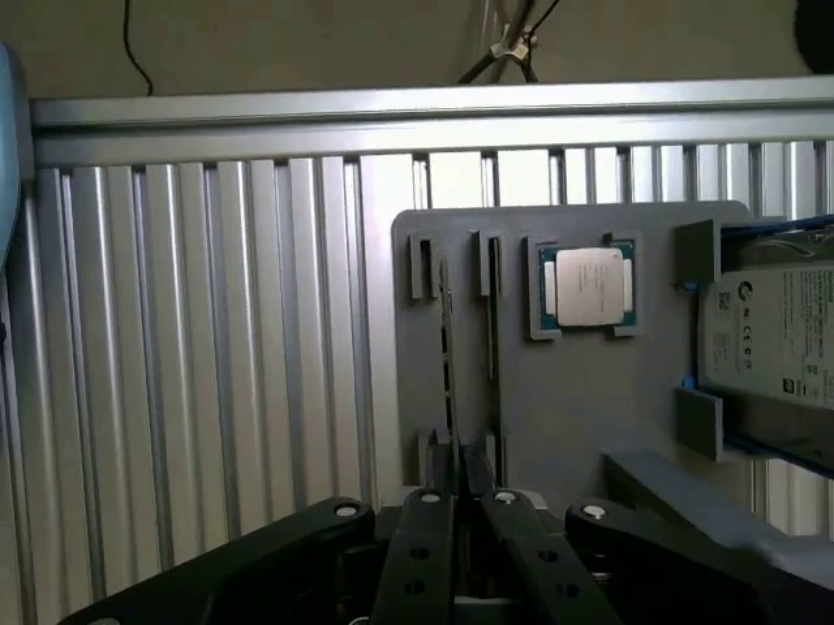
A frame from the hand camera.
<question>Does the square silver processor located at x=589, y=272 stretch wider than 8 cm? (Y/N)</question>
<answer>N</answer>
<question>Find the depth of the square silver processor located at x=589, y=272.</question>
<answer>27.9 cm</answer>
